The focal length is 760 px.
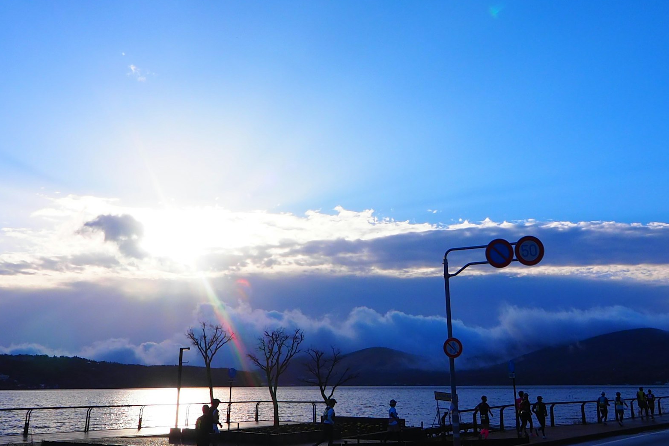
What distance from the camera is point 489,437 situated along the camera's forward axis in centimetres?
3040

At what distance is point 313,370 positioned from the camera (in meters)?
77.7

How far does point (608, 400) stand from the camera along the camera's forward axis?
38.3 meters

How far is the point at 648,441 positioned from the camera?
29.9m

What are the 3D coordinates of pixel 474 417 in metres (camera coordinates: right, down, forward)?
(5.77, 7.86, 32.77)

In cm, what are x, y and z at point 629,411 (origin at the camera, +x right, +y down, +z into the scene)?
(2793, 1746, 7520)

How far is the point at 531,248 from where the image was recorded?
2410cm

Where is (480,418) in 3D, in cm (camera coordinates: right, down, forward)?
(824, 1076, 4478)

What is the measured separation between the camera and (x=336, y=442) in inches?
1153

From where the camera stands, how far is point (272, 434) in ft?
112

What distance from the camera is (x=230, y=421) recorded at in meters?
44.8

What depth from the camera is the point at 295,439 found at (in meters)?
34.4
